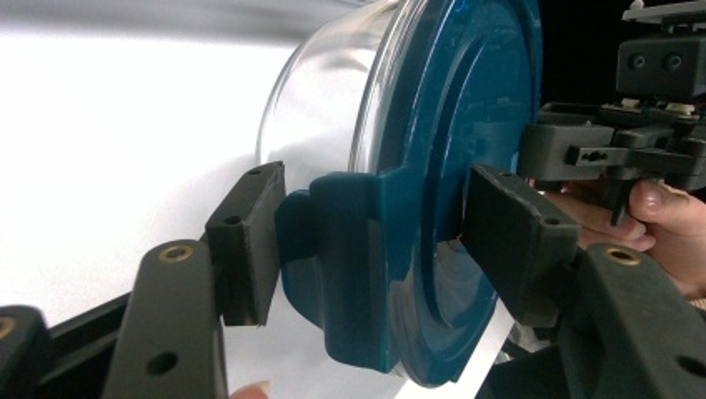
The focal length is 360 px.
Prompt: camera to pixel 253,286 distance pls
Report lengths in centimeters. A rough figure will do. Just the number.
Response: 8

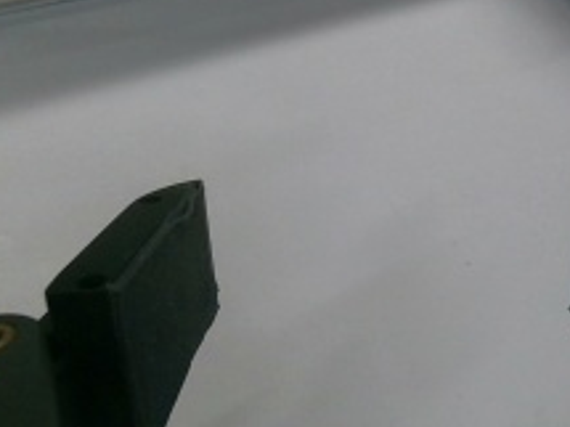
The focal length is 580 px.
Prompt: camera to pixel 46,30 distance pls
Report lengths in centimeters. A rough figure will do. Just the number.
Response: 22

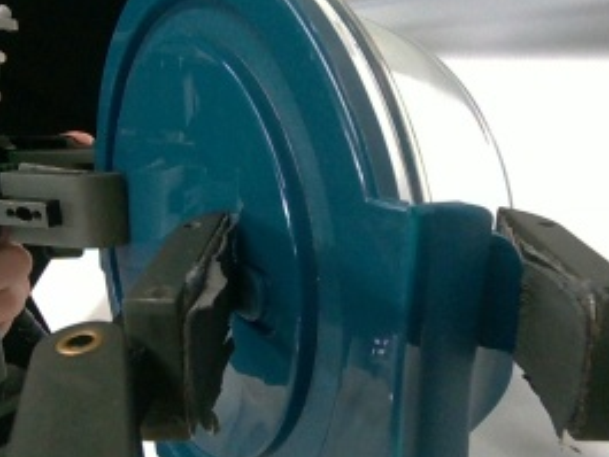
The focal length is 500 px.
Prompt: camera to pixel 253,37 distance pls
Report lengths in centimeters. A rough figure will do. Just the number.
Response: 9

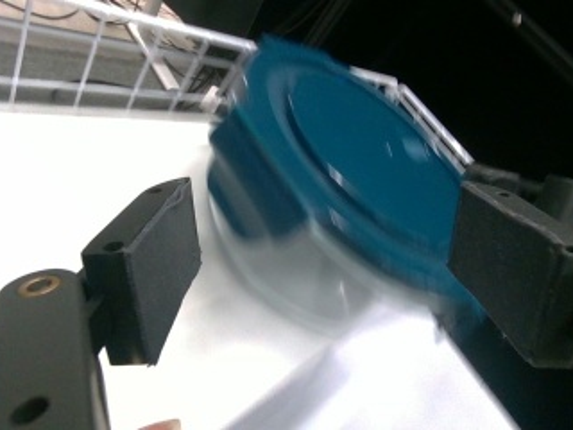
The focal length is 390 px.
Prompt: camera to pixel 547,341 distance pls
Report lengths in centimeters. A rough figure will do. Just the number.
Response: 8

